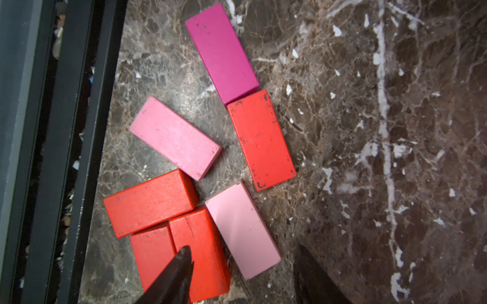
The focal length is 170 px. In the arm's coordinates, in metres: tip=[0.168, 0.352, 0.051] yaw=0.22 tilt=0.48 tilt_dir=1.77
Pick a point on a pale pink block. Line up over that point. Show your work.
Pale pink block: pixel (242, 231)
Going straight down, the gripper lands at: (241, 232)
Error right in the picture ≈ 0.000 m
Error up in the picture ≈ 0.001 m
Picture right, in the arm's axes = (cos(yaw), sin(yaw)) = (cos(0.22), sin(0.22)) = (0.976, 0.218)
Picture up, in the arm's axes = (-sin(yaw), cos(yaw)) = (-0.218, 0.976)
Move = error right × picture right + error up × picture up = 0.000 × (0.976, 0.218) + 0.001 × (-0.218, 0.976) = (0.000, 0.001) m
Target = tip + move = (0.168, 0.352) + (0.000, 0.001) = (0.168, 0.353) m
Length of the move = √(0.000² + 0.001²) = 0.001 m
Lined up before the move (within 0.02 m)? 0.001 < 0.02, so yes
